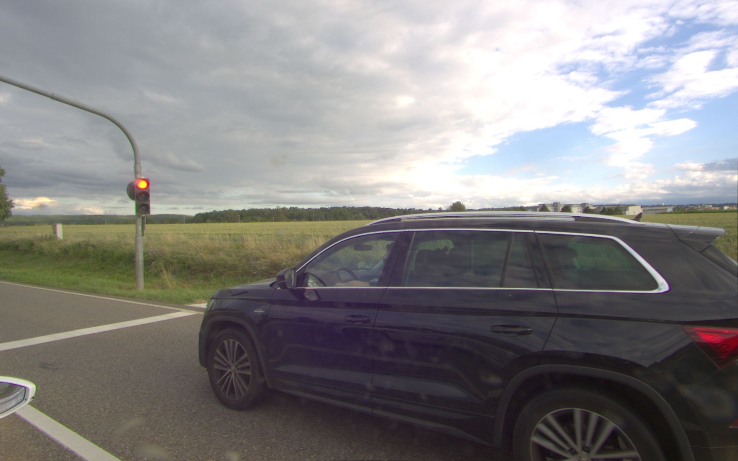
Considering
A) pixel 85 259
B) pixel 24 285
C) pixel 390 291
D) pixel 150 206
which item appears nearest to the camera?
pixel 390 291

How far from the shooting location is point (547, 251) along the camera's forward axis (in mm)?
2214

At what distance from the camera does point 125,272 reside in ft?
57.1

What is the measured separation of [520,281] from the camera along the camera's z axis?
2262 millimetres

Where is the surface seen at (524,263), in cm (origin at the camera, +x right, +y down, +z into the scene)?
(100, 16, 243)

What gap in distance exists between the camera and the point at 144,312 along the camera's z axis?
310 inches

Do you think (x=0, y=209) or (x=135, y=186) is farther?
(x=0, y=209)

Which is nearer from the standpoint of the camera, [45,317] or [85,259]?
[45,317]

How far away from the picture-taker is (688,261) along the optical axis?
1889mm

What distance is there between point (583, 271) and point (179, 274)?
16283mm

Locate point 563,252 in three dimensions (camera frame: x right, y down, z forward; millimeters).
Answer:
(1134, 85, 2204)

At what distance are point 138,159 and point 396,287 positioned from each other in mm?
11546

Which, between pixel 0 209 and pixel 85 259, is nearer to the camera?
pixel 85 259

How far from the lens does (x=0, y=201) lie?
1418 inches

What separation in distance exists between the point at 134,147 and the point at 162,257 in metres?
6.60

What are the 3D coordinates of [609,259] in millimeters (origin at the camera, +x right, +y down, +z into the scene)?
(1306, 114, 2054)

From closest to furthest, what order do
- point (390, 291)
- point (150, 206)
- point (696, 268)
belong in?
1. point (696, 268)
2. point (390, 291)
3. point (150, 206)

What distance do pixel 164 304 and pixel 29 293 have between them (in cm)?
521

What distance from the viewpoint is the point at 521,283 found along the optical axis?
2260 mm

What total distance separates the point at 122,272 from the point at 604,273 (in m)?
20.5

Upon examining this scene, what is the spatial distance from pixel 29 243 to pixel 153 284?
21.9 metres

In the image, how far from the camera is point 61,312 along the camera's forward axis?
8043mm

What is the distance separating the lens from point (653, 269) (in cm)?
195
